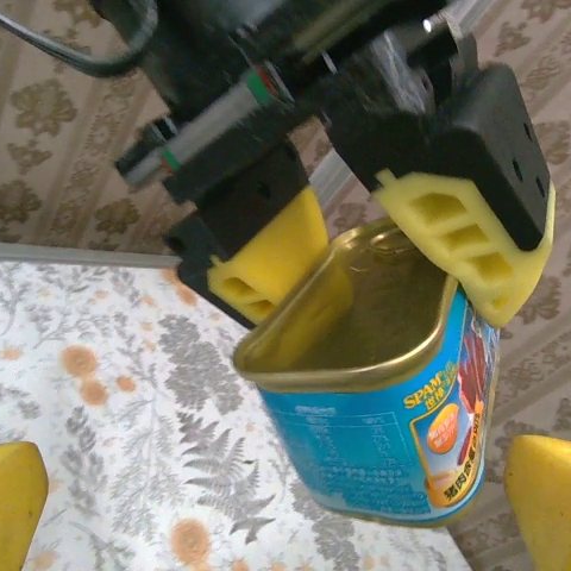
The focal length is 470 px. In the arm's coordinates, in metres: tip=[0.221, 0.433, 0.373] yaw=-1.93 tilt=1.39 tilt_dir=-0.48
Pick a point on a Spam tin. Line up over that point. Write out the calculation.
Spam tin: pixel (370, 368)
Spot straight below the gripper: below the image
Gap right in the image ≈ 0.010 m
Gap up in the image ≈ 0.013 m
Image right, in the arm's axes = (cos(yaw), sin(yaw)) = (cos(-1.93), sin(-1.93)) = (-0.352, -0.936)
Image up, in the arm's axes = (-sin(yaw), cos(yaw)) = (0.936, -0.352)
Move = gap right * image right + gap up * image up = 0.010 * (-0.352, -0.936) + 0.013 * (0.936, -0.352) = (0.009, -0.014) m
New position = tip + move = (0.221, 0.433) + (0.009, -0.014) = (0.230, 0.419) m
Length of the move = sqrt(0.009^2 + (-0.014)^2) = 0.017 m
Lined up before moving (within 0.02 m)? 0.017 < 0.02, so yes
